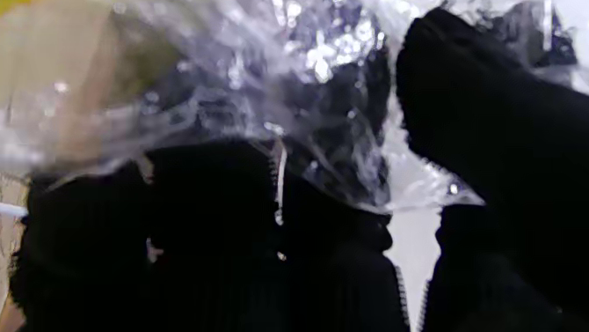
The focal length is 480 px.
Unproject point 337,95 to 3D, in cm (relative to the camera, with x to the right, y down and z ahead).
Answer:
(0.9, -1.5, 10.1)

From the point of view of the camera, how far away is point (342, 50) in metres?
0.10

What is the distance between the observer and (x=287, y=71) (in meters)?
0.10

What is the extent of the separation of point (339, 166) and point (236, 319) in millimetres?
38

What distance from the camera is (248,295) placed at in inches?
3.27

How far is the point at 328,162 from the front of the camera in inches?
3.99

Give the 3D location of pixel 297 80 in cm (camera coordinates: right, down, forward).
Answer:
(0.1, -1.8, 10.0)

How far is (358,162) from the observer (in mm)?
103

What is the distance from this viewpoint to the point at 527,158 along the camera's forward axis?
0.218 ft

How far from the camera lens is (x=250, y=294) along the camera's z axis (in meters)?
0.08

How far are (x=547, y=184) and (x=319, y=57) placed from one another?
0.176 feet

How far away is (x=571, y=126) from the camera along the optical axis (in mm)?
64

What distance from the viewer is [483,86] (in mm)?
74

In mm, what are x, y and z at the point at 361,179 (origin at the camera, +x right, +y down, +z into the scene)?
(14, 3, 102)
